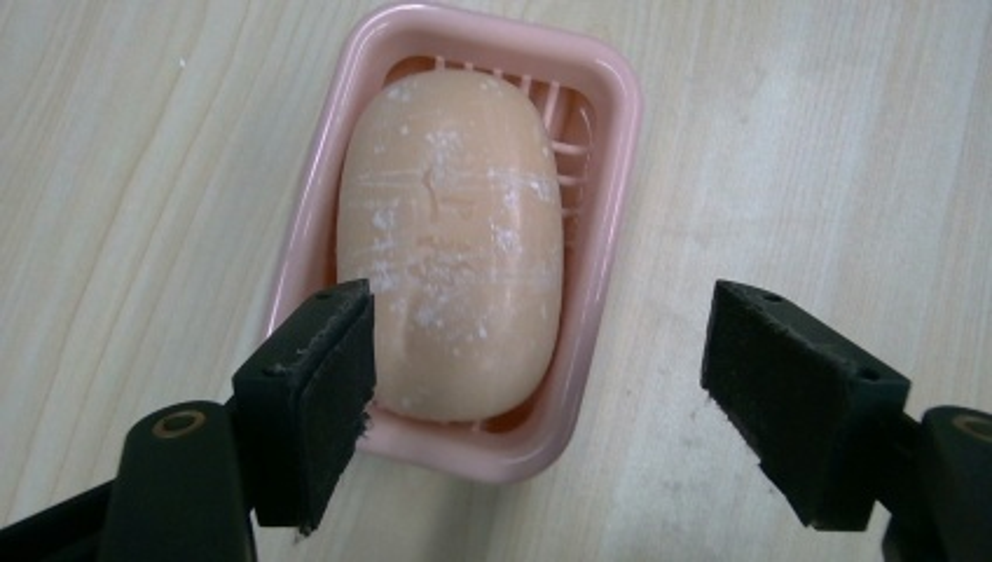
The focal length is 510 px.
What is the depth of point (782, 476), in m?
0.077
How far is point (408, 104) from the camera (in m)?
0.126
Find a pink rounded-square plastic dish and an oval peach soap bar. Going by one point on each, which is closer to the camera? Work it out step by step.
Pink rounded-square plastic dish: at (415, 38), depth ≈ 14.4 cm
Oval peach soap bar: at (450, 204), depth ≈ 12.1 cm
Compare the depths: 12.1 < 14.4
Closer to the camera: oval peach soap bar
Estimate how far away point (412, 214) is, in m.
0.121
